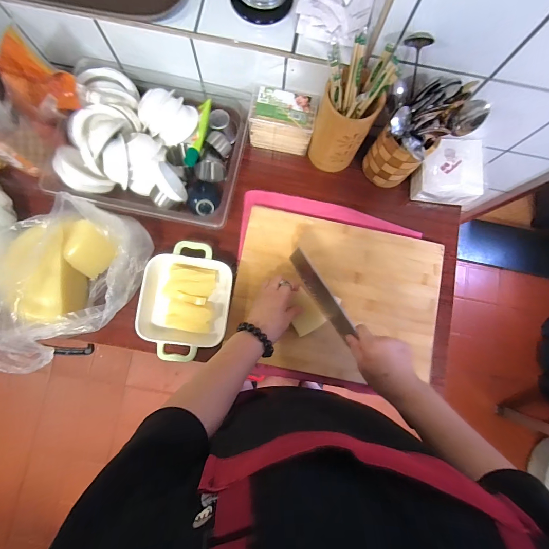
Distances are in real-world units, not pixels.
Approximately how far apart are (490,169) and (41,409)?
5.107 ft

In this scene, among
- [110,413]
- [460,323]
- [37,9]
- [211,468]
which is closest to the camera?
[211,468]

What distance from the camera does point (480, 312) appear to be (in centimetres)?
126.6

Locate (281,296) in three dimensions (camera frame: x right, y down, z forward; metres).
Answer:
(0.011, 0.035, 0.484)

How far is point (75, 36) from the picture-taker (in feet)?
1.574

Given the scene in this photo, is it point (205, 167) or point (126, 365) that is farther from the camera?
point (126, 365)

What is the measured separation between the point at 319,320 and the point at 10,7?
0.663 m

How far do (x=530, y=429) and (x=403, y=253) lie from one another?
40.51 inches

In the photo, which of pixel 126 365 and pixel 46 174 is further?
pixel 126 365

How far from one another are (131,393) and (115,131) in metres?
1.006

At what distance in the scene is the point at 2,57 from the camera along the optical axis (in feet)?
1.452

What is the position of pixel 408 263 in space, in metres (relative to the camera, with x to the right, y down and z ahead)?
(0.246, -0.020, 0.562)

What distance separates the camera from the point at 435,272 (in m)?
0.555

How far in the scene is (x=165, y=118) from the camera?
539mm

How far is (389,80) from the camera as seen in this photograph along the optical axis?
0.429 metres

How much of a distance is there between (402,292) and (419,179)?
0.211 m

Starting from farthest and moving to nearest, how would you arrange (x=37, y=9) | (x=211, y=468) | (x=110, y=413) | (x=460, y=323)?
(x=460, y=323), (x=110, y=413), (x=37, y=9), (x=211, y=468)

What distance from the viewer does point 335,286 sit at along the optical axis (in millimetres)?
557

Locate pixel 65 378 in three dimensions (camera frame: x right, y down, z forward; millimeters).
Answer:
(-770, 384, 1130)

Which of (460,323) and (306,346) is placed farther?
(460,323)

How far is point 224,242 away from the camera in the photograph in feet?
1.895

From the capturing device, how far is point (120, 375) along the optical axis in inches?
46.35

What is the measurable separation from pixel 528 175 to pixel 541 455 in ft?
3.270
